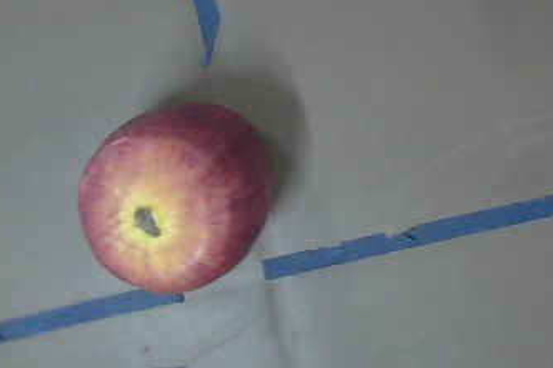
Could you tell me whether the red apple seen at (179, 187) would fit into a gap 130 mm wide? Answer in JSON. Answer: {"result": true}
